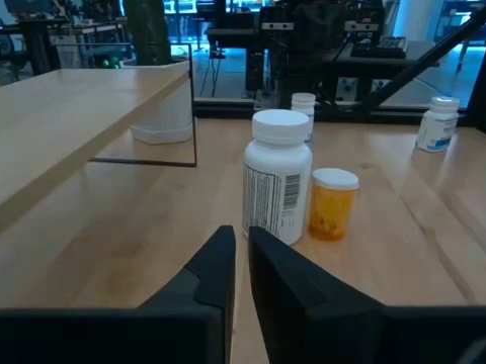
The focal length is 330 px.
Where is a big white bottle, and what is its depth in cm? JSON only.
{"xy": [278, 174], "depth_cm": 29.0}
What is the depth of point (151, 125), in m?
0.591
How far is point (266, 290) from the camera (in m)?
0.081
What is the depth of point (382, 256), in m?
0.321
